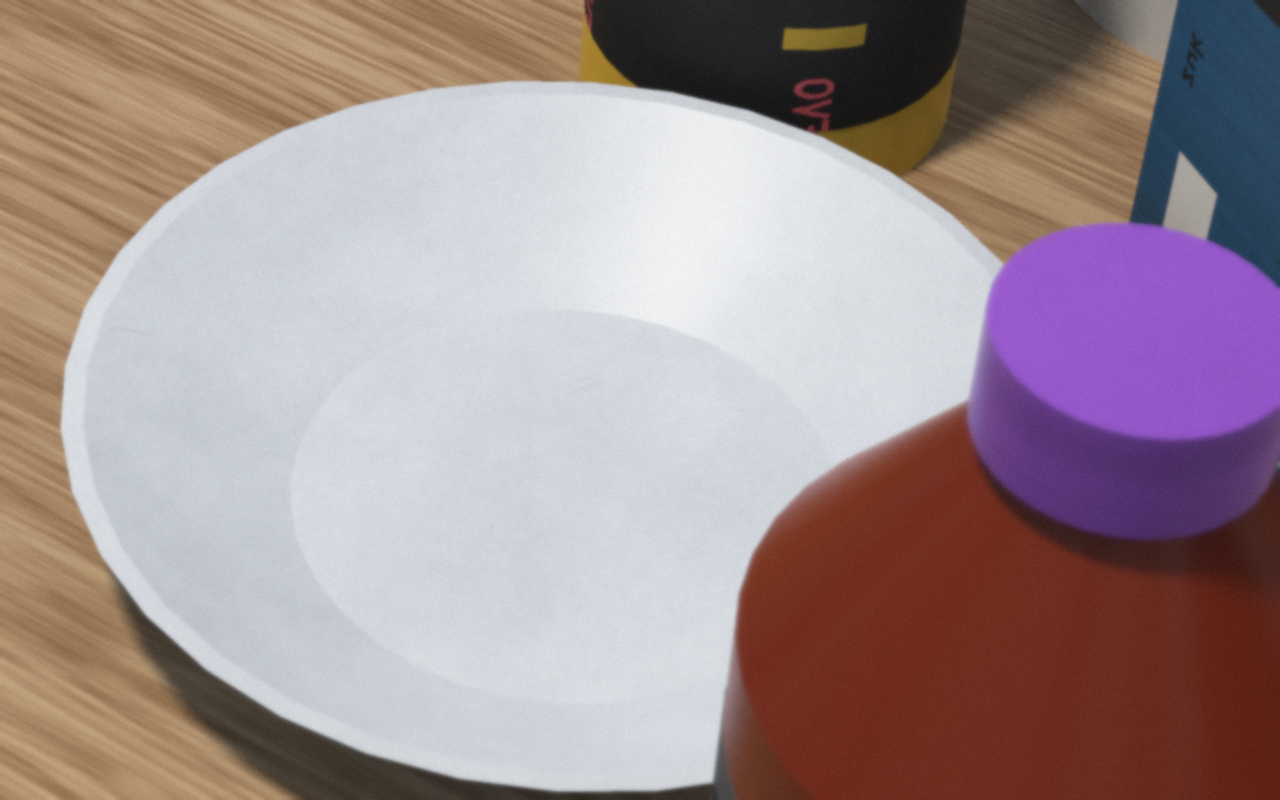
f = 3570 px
1. Would pixel (261,586) be more than 300 mm from the camera in this shot? Return a boolean.
true
2. Measure how far the plate at (502,411) and pixel (792,295) are from each other. Report lengths in millimeters. Answer in a sentence.
Measured in 3D, the distance from the plate at (502,411) to pixel (792,295) is 49 mm.
3. i need the depth for the plate at (502,411)
Report lengths in millimeters. Answer in a sentence.
From where the picture was taken, the plate at (502,411) is about 527 mm away.
4. Estimate depth: pixel (1065,180). Report lengths in millimeters. Tell me briefly.
Measured from the camera, pixel (1065,180) is 582 mm away.
5. In this image, is pixel (319,681) over 300 mm away from the camera? Return a boolean.
true
6. I want to know how far pixel (792,295) is from the camera. Report lengths in millimeters. Tell me briefly.
The z-distance from the camera to pixel (792,295) is 541 mm.
7. Find the depth of pixel (627,337). Report lengths in millimeters. Answer in a sentence.
The distance between the camera and pixel (627,337) comes out to 541 mm.
